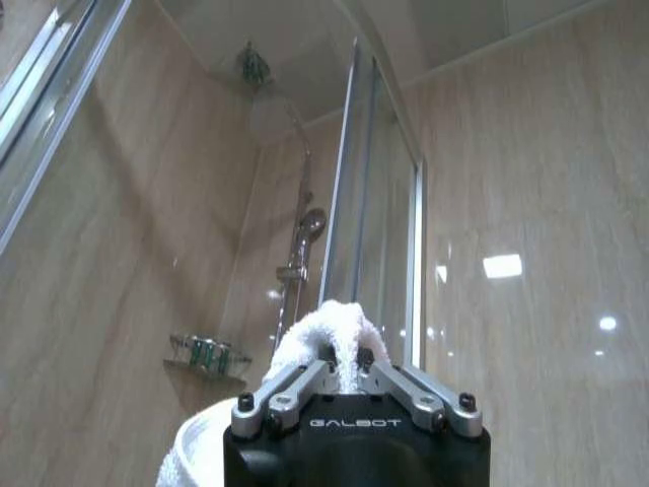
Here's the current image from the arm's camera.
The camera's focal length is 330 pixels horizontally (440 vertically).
From where the picture was taken, point x=302, y=182 is about one hundred thirty centimetres away.
The estimated depth of point x=463, y=236 from the camera is ninety-two centimetres.
Point x=494, y=92 lies at roughly one hundred centimetres from the camera.
Point x=184, y=115 and point x=120, y=114 sit about twenty-three centimetres from each other.
The depth of point x=212, y=388 is one hundred twenty-six centimetres.
The camera sees point x=484, y=91 at a depth of one hundred two centimetres.
Along the camera's viewing axis, point x=184, y=115 is one hundred twenty-two centimetres out.
A straight line from point x=463, y=236 to point x=212, y=388 would be ninety-nine centimetres long.
